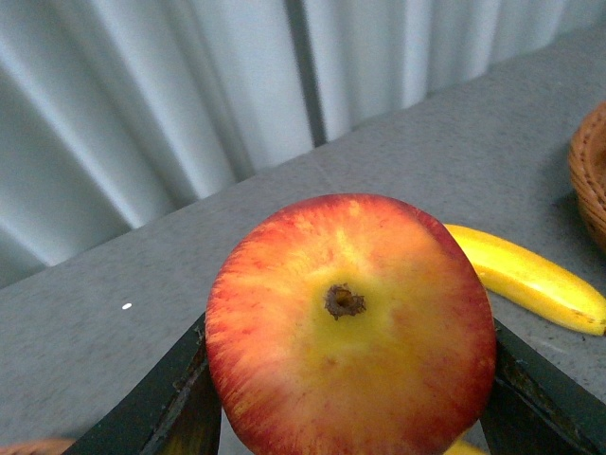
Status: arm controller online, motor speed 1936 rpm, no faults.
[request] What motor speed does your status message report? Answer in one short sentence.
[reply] The reported motor speed is 1936 rpm.
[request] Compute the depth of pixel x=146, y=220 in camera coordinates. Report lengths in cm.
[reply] approximately 44.4 centimetres
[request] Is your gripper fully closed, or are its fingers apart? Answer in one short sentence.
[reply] My gripper's fingers are apart, with an apple between them.
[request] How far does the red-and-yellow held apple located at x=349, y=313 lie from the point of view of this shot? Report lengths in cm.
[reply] approximately 7.4 centimetres
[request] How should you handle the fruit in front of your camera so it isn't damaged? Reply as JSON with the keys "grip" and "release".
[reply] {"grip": "hold it gently but firmly to avoid bruising the skin", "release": "lower it until it is supported, then open slowly so it doesn't drop or roll"}
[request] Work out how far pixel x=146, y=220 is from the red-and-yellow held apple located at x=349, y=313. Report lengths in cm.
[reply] approximately 41.9 centimetres
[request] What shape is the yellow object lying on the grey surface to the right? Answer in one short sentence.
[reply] It is long and slightly curved.
